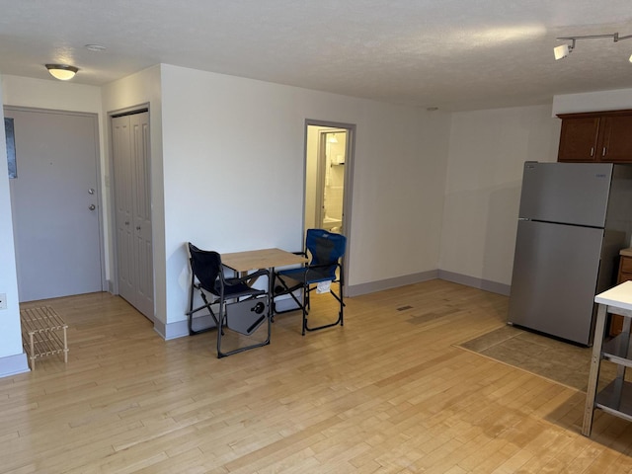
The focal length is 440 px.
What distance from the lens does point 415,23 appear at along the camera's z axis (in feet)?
7.95

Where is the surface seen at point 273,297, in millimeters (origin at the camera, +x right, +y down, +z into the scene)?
(-429, 606, 4371)

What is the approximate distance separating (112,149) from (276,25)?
3.11 m

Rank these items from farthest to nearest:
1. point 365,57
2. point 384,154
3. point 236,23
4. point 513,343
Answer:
1. point 384,154
2. point 513,343
3. point 365,57
4. point 236,23

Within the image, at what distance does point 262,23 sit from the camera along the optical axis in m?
2.49

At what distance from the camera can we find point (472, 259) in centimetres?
617

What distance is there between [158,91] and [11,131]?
2.03 metres

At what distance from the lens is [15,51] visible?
3381mm

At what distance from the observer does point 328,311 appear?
491 centimetres

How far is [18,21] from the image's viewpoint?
8.52ft

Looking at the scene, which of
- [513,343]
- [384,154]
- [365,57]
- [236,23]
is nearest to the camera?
[236,23]

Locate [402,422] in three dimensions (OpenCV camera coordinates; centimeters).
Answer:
(56, 120, 284)

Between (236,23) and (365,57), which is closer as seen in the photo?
(236,23)

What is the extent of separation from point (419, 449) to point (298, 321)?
2199 mm

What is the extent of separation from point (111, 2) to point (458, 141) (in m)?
5.06

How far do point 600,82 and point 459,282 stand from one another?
320 centimetres

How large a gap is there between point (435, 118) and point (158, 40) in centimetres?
415

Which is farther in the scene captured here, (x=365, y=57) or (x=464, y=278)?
(x=464, y=278)

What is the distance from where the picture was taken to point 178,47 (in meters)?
3.11

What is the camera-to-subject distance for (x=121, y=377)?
3.29 meters

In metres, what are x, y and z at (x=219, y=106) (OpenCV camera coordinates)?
(-0.88, -1.20, 4.01)

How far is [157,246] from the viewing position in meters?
4.04

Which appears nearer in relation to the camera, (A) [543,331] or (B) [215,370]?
(B) [215,370]
